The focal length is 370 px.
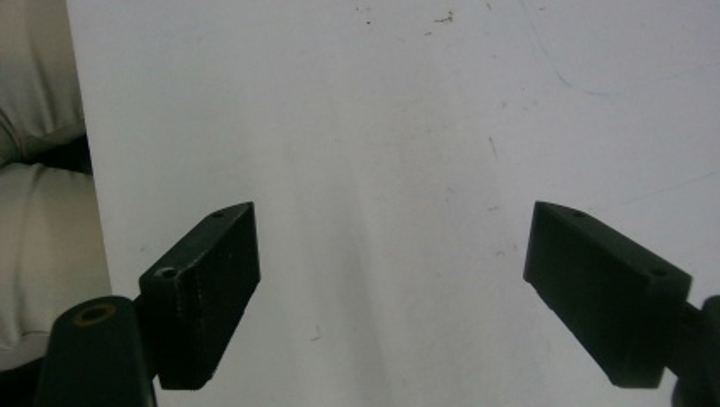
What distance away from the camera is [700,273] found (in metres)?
0.23

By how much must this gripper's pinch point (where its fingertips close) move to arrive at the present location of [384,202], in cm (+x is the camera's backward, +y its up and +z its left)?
(-10.8, 0.7, -0.6)

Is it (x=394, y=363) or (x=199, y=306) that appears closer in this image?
(x=199, y=306)

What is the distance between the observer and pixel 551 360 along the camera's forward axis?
0.679 ft

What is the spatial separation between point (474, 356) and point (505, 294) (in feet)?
0.13

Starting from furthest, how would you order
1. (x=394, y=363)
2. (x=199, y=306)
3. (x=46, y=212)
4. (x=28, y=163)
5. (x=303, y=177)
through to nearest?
(x=28, y=163) > (x=46, y=212) > (x=303, y=177) > (x=394, y=363) > (x=199, y=306)

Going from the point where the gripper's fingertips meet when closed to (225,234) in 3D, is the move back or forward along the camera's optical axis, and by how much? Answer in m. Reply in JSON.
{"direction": "back", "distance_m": 0.031}

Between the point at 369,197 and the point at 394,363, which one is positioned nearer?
the point at 394,363

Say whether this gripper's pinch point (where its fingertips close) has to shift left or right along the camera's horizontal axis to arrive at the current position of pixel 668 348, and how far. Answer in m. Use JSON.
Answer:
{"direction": "right", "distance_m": 0.048}

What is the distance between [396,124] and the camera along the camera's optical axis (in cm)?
23.3

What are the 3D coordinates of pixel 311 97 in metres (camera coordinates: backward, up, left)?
(-0.233, 0.067, 0.030)

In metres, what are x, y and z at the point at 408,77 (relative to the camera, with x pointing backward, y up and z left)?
(-0.241, 0.082, -0.032)

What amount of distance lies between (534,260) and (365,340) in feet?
0.41

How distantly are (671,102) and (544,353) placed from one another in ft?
0.64

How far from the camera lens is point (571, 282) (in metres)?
0.09

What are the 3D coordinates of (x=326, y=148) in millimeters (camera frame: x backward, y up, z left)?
(-226, 33, 20)

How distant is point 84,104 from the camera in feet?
0.73

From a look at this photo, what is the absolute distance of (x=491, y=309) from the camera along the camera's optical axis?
211 millimetres

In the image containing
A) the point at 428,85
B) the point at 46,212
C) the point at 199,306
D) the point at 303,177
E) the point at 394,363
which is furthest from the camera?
the point at 46,212

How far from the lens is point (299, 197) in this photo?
218mm

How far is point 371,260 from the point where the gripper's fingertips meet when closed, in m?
0.10

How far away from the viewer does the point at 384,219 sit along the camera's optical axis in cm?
21.9

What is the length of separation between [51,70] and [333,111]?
352mm

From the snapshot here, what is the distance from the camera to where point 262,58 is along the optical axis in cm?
23.7

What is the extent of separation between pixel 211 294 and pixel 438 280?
15.9 cm

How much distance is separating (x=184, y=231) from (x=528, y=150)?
0.22 m

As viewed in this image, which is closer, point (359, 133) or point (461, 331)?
point (461, 331)
